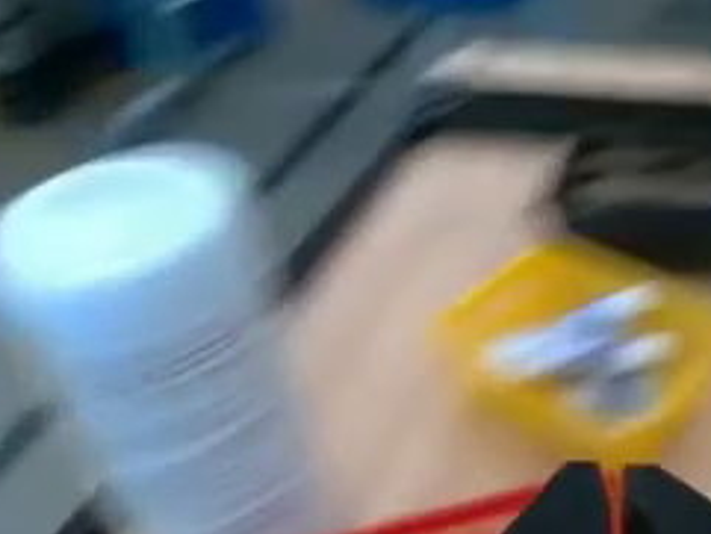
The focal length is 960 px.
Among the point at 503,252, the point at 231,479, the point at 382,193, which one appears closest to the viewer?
the point at 231,479

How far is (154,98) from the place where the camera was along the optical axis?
3.14 metres

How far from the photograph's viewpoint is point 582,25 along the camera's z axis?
289.8cm

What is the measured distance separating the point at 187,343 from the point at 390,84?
8.643 feet

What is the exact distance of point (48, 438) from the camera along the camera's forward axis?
2.00 metres

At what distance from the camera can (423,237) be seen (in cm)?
73.9

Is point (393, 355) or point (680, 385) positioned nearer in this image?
point (680, 385)

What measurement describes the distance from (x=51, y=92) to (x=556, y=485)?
327.6cm

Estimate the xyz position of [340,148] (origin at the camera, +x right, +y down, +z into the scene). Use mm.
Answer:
(-28, -317, 2684)

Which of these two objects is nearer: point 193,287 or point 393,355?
point 193,287

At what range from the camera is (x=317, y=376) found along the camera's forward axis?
63.4cm

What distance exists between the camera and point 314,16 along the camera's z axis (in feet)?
11.34

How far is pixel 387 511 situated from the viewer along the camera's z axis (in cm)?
52.5

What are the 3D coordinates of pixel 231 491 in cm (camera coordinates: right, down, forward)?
(-5.4, 10.1, 43.9)

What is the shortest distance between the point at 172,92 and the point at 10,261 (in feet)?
9.17

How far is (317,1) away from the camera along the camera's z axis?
3548 millimetres

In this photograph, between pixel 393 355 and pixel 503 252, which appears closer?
pixel 393 355

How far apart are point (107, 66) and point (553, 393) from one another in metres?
3.00

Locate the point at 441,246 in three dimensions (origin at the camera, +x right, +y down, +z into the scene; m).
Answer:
(0.066, -0.015, 0.723)

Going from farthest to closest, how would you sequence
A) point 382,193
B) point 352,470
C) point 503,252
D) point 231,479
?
1. point 382,193
2. point 503,252
3. point 352,470
4. point 231,479

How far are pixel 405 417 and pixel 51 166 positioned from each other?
2.49 meters

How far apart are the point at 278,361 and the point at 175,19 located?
2.92 m

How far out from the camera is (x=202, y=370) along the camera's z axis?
40.1 cm
